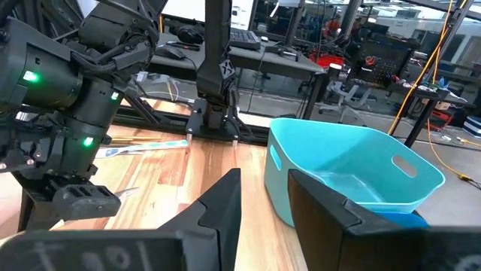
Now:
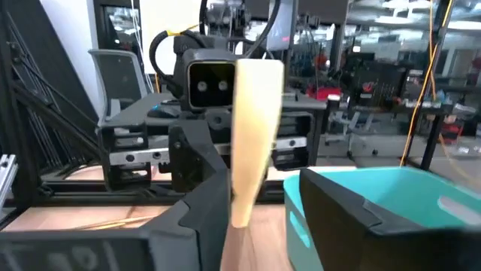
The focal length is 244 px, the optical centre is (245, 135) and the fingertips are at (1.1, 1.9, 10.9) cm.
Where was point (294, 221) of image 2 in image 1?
[274, 153]
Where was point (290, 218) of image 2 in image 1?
[270, 152]
